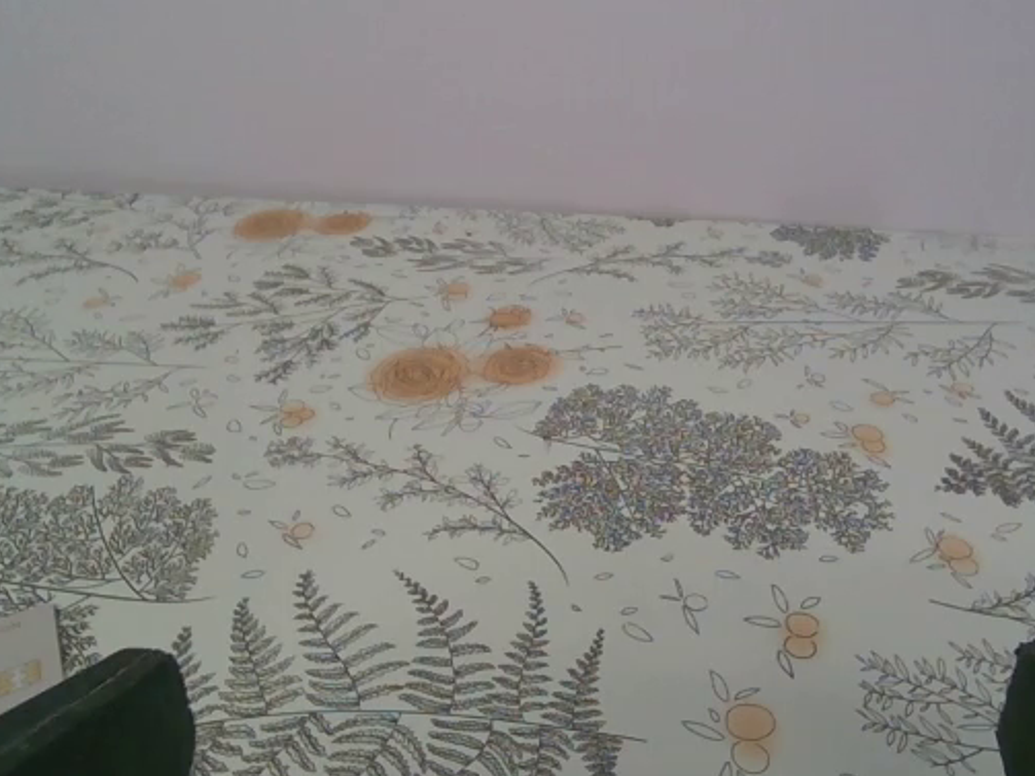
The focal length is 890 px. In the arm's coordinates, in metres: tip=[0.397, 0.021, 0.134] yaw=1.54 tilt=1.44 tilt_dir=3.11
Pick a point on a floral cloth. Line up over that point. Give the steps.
Floral cloth: pixel (595, 513)
Going straight down, the gripper lands: below the image
Offset right in the image ≈ -0.005 m
Offset up in the image ≈ 0.163 m
Image right, in the arm's axes = (cos(yaw), sin(yaw)) = (cos(1.54), sin(1.54)) = (0.031, 1.000)
Image up, in the arm's axes = (-sin(yaw), cos(yaw)) = (-1.000, 0.031)
Move = offset right · image right + offset up · image up = -0.005 · (0.031, 1.000) + 0.163 · (-1.000, 0.031) = (-0.163, 0.000) m
Goal = tip + move = (0.397, 0.021) + (-0.163, 0.000) = (0.234, 0.021) m
Distance to move = √((-0.163)² + 0.000²) = 0.163 m
Lined up to begin with (within 0.02 m)? 0.163 ≥ 0.02, so no
